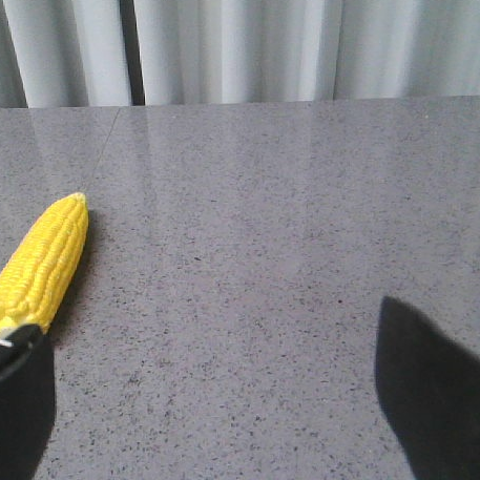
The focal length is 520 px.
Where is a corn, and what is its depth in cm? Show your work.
Location: (27, 291)
Edges: (13, 255), (68, 282)
Size in pixels = √((68 - 13)² + (282 - 255)²) = 61 px
True size ≈ 4.5 cm
Distance = focal length · true size / size in pixels = 520 · 4.5 / 61 = 38.4 cm
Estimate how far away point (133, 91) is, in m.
0.762
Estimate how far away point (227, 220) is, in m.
0.503
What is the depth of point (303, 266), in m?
0.441
